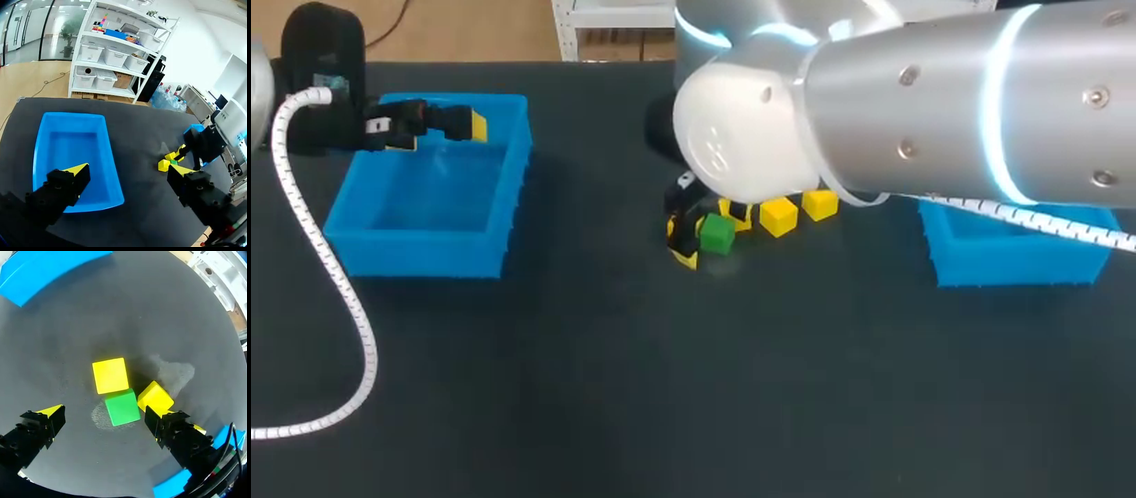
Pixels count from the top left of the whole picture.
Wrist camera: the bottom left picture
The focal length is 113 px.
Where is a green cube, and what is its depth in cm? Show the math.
Location: (122, 408)
Edges: (107, 411), (137, 403)
Apparent size = sqrt((137 - 107)^2 + (411 - 403)^2) = 31 px
Physical size: about 2.8 cm
Distance from the camera = focal length * physical size / apparent size = 113 * 2.8 / 31 = 10.2 cm
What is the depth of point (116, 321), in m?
0.129
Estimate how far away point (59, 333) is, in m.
0.133
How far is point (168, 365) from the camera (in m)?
0.124
